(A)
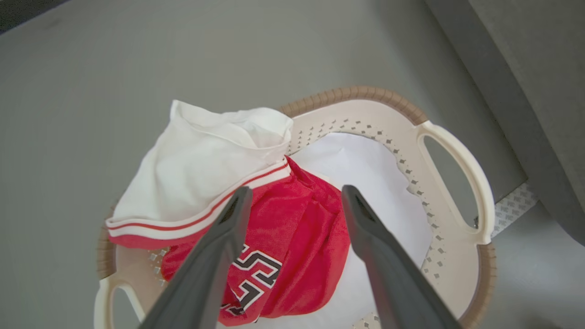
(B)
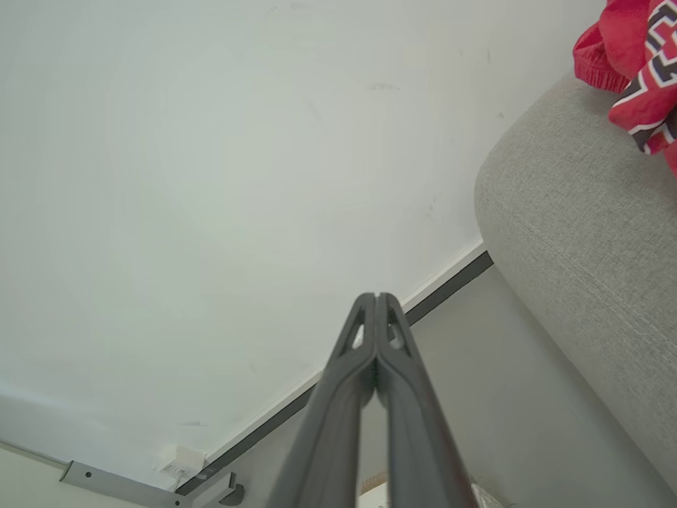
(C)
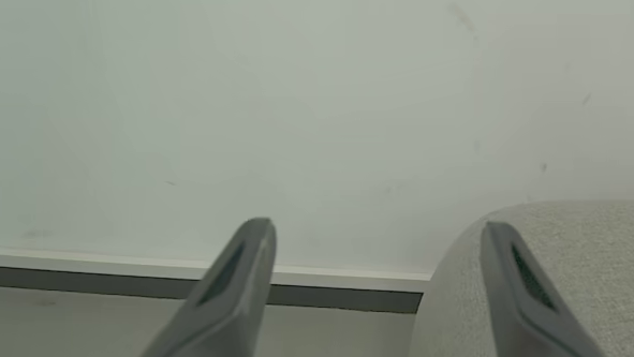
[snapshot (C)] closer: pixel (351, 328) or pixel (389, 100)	pixel (389, 100)
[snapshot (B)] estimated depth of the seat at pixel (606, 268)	202 mm
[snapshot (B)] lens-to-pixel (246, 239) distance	691 mm
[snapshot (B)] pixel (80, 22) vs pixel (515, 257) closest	pixel (515, 257)
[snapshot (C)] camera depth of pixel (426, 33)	580 mm
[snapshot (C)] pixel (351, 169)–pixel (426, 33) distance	193 mm
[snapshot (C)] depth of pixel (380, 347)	714 mm
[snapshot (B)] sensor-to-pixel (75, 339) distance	792 mm
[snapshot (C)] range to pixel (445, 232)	697 mm
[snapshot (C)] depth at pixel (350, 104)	631 mm
